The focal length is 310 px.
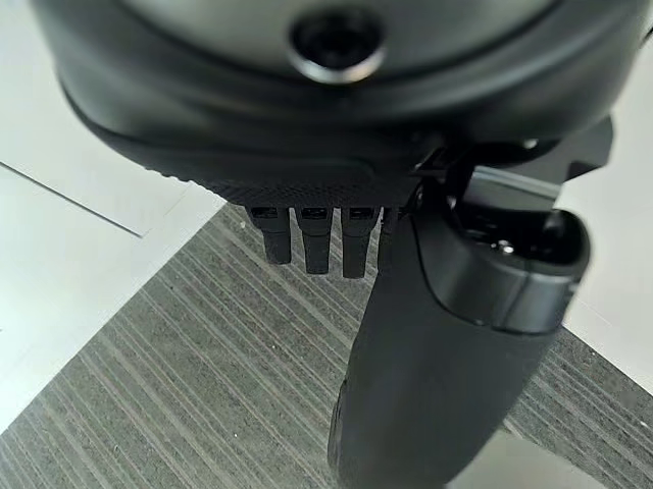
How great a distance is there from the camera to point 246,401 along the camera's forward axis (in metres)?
0.560

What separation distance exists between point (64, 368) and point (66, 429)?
111 mm

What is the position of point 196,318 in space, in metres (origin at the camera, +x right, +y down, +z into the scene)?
(-0.279, 0.120, 0.606)

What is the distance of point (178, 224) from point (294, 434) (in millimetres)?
443

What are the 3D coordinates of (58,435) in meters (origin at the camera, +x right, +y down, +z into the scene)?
(-0.521, 0.332, 0.572)

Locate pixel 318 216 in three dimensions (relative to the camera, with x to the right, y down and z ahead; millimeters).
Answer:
(-8, -15, 114)

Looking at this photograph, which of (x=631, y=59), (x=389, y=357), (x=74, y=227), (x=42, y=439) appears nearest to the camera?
(x=631, y=59)

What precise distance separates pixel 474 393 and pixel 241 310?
0.587 m

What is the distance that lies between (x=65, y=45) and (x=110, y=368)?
720 mm

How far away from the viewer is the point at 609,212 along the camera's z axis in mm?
292

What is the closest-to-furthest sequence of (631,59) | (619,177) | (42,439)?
(631,59) → (619,177) → (42,439)

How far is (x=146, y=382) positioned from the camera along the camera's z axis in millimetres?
584

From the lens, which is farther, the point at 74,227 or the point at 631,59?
the point at 74,227

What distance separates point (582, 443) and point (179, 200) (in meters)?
0.803

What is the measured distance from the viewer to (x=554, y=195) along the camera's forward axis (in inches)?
2.38

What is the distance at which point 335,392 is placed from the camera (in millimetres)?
553

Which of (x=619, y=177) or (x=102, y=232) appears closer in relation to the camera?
(x=619, y=177)

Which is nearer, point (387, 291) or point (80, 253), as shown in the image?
point (387, 291)

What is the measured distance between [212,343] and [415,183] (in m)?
0.610

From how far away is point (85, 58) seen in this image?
47 millimetres

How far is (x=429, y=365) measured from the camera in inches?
2.52

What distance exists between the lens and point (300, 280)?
60.9 cm

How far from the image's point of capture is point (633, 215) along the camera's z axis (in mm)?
278
